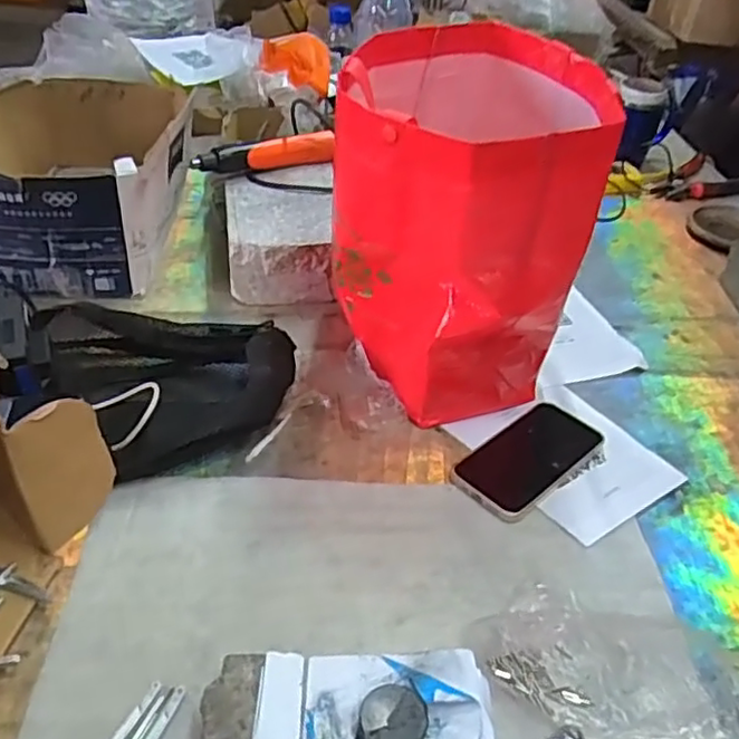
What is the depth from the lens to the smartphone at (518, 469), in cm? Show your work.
Edge pixels: (475, 499), (582, 421)
Real size across the line of sight ≈ 12.0 cm
Size in the image = √((582 − 475)² + (499 − 421)²) = 132 px
Focal length ≈ 700 px
Depth = focal length × real size ÷ size in the image = 700 × 12.0 ÷ 132 = 63.6 cm
